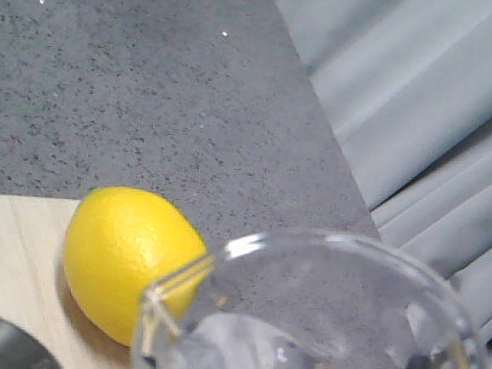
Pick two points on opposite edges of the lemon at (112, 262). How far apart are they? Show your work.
Actual size: about 6.5 cm
Opposite edges: (78, 305), (164, 199)
Apparent size = sqrt((164 - 78)^2 + (305 - 199)^2) = 136 px
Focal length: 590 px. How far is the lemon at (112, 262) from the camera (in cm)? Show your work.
Distance = focal length * actual size / apparent size = 590 * 6.5 / 136 = 28.2 cm
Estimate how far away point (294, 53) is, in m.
0.720
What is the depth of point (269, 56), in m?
0.664
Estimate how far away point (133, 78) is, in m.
0.461
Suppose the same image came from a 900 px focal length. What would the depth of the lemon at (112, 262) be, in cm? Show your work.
Distance = focal length * actual size / apparent size = 900 * 6.5 / 136 = 43.0 cm
